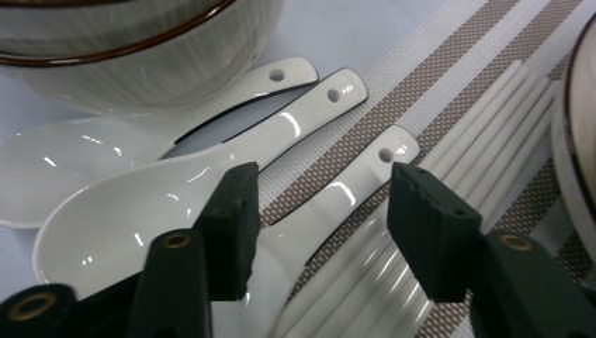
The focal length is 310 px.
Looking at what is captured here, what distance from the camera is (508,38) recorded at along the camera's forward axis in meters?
0.149

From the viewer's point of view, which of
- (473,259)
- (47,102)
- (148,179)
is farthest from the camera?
(47,102)

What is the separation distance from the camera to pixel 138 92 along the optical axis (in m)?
0.086

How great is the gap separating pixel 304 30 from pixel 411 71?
0.182 ft

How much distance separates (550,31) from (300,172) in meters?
0.144

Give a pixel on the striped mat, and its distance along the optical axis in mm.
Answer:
(437, 78), 142 mm

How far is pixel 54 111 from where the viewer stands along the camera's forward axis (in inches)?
5.41

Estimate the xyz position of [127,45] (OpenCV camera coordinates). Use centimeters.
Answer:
(-4.0, -2.9, 7.1)

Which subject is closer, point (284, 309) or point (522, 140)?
point (284, 309)

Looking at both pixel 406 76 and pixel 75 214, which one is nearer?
pixel 75 214

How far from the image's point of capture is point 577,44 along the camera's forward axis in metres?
0.109

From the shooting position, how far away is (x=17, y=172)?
0.363 ft

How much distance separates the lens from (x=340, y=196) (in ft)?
0.364

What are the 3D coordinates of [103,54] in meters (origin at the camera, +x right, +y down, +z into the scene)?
(-0.045, -0.027, 0.071)

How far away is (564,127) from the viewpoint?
97mm

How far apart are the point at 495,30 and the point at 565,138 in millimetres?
82

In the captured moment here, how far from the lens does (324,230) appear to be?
0.353 ft

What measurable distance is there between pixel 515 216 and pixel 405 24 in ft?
0.333

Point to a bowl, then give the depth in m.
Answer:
(132, 48), 0.071 m
